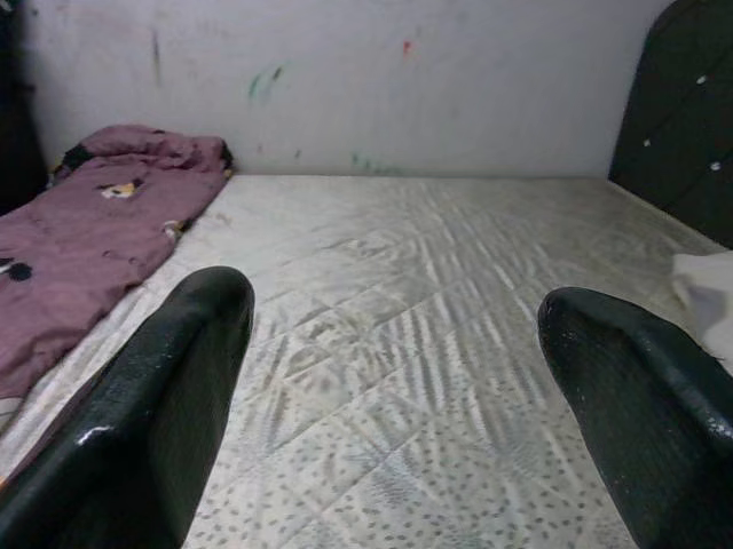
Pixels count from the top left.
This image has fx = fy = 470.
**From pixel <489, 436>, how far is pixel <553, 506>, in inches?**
4.2

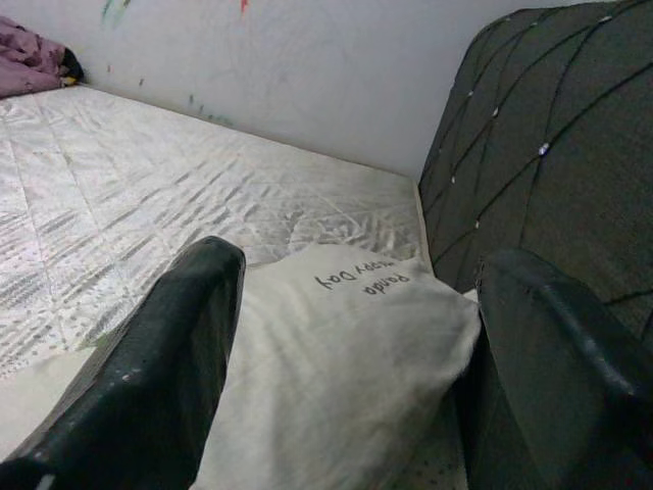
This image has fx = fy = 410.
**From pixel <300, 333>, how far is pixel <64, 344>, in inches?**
13.7

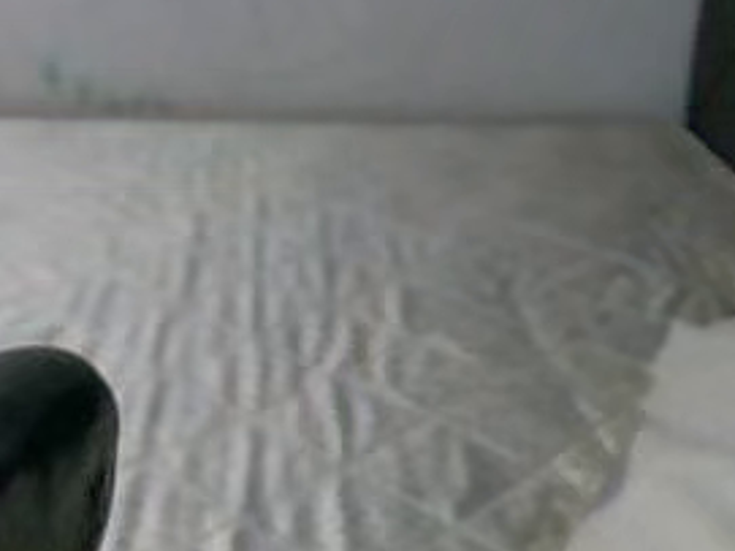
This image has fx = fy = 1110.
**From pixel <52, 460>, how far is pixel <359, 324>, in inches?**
35.5

